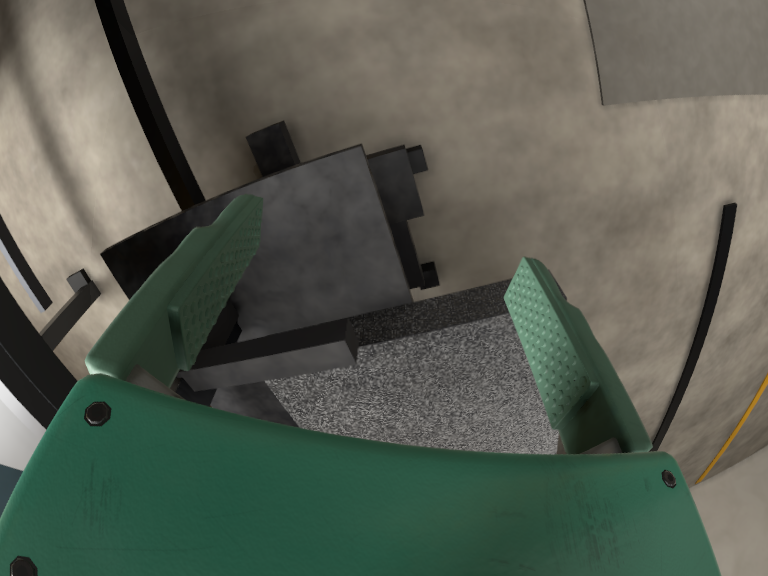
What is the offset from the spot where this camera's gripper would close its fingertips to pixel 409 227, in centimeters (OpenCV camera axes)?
(6.9, -15.7, 90.3)

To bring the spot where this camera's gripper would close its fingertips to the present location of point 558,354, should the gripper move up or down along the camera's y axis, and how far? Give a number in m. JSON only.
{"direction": "down", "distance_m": 0.036}

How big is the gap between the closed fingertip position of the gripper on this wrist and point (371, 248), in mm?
405

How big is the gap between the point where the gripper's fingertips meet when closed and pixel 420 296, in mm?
1044

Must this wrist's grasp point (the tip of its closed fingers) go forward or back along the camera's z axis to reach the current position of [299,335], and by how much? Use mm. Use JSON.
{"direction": "forward", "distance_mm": 296}

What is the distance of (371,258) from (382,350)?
13.8 centimetres

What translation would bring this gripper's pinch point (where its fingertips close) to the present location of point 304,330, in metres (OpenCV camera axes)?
(-0.100, 0.067, 0.301)

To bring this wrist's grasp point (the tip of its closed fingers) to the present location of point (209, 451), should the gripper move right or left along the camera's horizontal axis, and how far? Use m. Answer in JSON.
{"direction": "left", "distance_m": 0.025}

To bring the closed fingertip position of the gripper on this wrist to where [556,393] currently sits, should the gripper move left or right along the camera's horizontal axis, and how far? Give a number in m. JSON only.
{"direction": "right", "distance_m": 0.049}

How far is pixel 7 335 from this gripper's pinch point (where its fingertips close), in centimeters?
36.9

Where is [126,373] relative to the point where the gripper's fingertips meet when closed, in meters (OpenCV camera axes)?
(-0.054, 0.032, -0.086)

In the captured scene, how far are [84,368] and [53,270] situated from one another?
0.619 meters

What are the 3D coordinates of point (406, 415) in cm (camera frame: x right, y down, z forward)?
(4.0, 22.9, 64.4)

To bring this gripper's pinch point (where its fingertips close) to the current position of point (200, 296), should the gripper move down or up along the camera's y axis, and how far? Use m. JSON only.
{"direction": "down", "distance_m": 0.017}

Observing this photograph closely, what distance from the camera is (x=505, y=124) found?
2.864ft

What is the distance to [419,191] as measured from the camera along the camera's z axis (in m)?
0.987

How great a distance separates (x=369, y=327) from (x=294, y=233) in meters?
0.184

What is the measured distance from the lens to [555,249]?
107.6 cm

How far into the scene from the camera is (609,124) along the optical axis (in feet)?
2.773

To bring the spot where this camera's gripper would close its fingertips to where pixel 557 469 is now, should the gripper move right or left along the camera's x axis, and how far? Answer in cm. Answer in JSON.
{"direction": "right", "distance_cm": 2.3}
